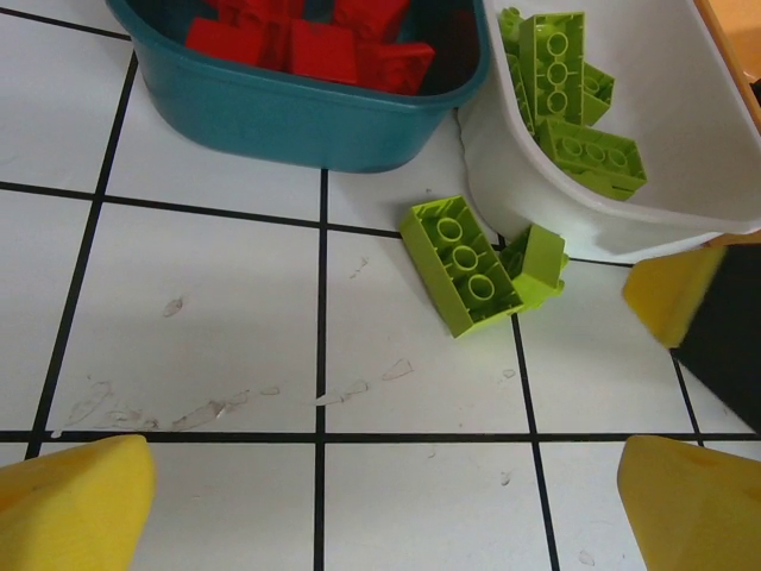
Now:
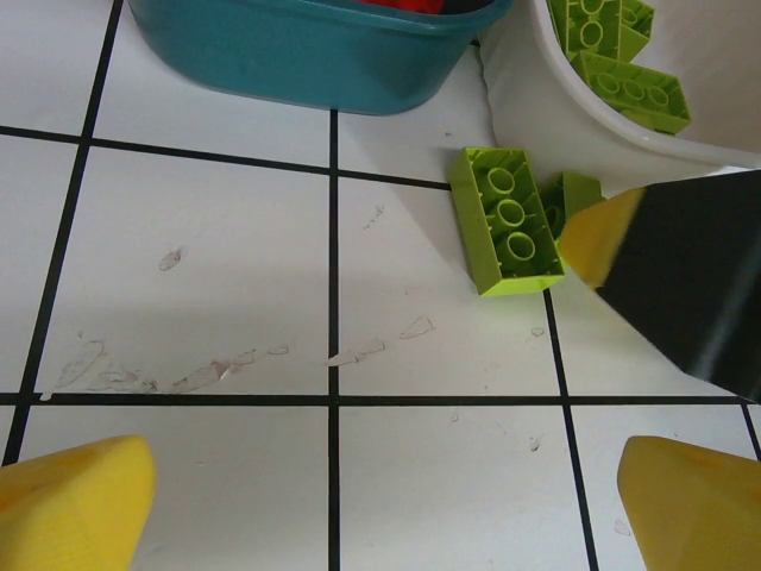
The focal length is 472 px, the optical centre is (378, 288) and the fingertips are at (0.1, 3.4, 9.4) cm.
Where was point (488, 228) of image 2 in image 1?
[448, 276]
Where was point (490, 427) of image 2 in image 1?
[464, 463]
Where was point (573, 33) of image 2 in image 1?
[541, 101]
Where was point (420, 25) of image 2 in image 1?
[400, 105]
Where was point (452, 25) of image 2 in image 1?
[428, 105]
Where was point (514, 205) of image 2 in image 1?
[466, 250]
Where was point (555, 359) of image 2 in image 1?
[525, 399]
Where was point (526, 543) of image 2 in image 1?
out of view
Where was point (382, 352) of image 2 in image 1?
[365, 393]
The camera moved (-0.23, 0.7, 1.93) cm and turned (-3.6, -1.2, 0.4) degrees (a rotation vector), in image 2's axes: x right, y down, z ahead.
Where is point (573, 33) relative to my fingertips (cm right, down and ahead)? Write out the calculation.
In image 1: (541, 101)
Lens distortion: small
Corrected for the turn = (541, 101) rotated by (3.6, 1.2, -0.4) degrees = (555, 63)
Disparity in y = 63 - 33 = 30 px
Pixels from centre = 63 - 288 = -225 px
Depth = (focal length * move down - pixels from centre * move ahead) / disparity = (472 * 0.7 - (-225) * 1.93) / 30 = (330.4 - (-434.25)) / 30 = 764.65 / 30 = 25.5 cm
Right of the camera ~ 10.7 cm
Down from the camera ~ -13.9 cm
From the fingertips = (right, down, depth) - fingertips = (10.7, -13.9, 25.5) - (0.1, 3.4, 9.4) = (10.6, -17.3, 16.1) cm
Would the fingertips close on that exact spot? no
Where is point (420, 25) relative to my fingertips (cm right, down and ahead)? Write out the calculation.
In image 1: (400, 105)
Lens distortion: small
Corrected for the turn = (400, 105) rotated by (3.6, 1.2, -0.4) degrees = (409, 70)
Disparity in y = 70 - 25 = 45 px
Pixels from centre = 70 - 288 = -218 px
Depth = (focal length * move down - pixels from centre * move ahead) / disparity = (472 * 0.7 - (-218) * 1.93) / 45 = (330.4 - (-420.74)) / 45 = 751.14 / 45 = 16.7 cm
Right of the camera = (x - centre x) * depth / focal length = (420 - 378) * 16.7 / 472 = 1.5 cm
Down from the camera = (y - centre y) * depth / focal length = (25 - 288) * 16.7 / 472 = -9.3 cm
From the fingertips = (right, down, depth) - fingertips = (1.5, -9.3, 16.7) - (0.1, 3.4, 9.4) = (1.4, -12.7, 7.3) cm
Would the fingertips close on that exact spot? no
